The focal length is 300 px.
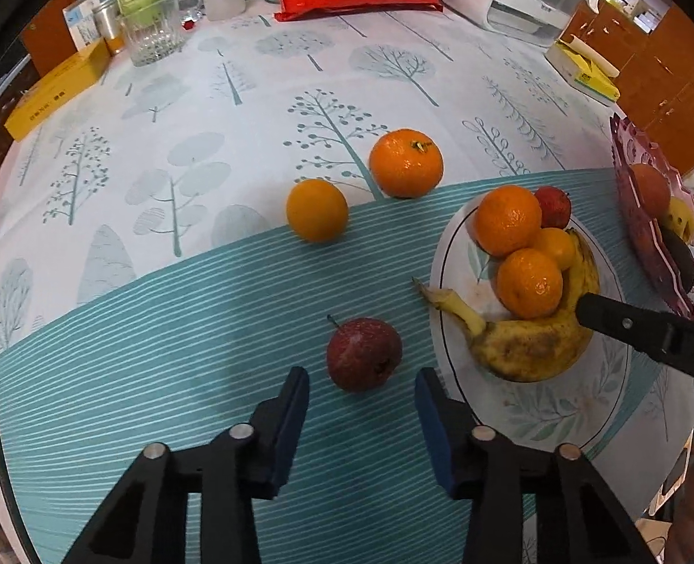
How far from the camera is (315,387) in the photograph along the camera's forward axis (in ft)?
0.469

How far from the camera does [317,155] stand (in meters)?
0.193

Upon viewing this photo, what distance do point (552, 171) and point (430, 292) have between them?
19.9 centimetres

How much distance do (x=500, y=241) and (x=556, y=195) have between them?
8.0 cm

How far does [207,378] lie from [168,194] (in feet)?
0.410

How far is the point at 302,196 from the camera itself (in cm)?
14.7

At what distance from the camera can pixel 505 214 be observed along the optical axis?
148mm

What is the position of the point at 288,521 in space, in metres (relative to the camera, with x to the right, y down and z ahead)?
(-0.031, 0.122, 0.116)

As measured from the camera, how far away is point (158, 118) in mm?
200

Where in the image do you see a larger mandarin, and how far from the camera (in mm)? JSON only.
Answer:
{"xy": [406, 163], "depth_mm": 156}

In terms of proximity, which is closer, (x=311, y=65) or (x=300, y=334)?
(x=300, y=334)

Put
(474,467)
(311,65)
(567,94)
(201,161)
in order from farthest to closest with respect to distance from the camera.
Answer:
1. (567,94)
2. (311,65)
3. (201,161)
4. (474,467)

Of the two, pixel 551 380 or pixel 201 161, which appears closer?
pixel 551 380

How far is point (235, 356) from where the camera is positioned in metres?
0.144

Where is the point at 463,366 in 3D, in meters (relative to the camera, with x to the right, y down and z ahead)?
(0.065, 0.046, 0.153)

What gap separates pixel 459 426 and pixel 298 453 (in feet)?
0.295

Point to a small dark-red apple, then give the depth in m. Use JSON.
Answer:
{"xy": [363, 354], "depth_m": 0.121}

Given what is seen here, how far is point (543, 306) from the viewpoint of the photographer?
13.9 cm

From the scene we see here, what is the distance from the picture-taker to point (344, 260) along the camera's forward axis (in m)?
0.168
